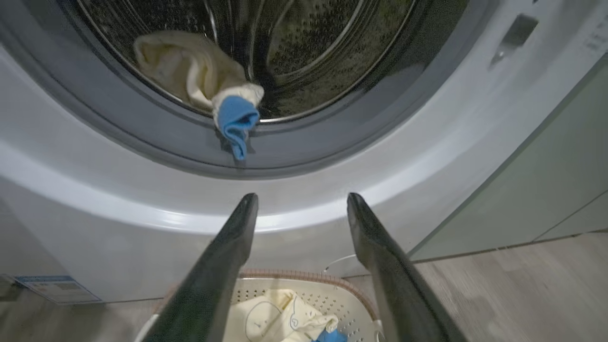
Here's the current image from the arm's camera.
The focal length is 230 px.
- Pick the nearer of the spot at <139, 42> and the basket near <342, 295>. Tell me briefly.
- The spot at <139, 42> is closer to the camera.
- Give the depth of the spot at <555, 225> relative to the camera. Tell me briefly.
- It's 52.1cm away.
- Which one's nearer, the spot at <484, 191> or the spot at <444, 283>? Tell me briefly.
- Closer: the spot at <484, 191>
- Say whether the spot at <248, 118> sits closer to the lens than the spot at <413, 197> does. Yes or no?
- Yes
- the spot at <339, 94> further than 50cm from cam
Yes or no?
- No
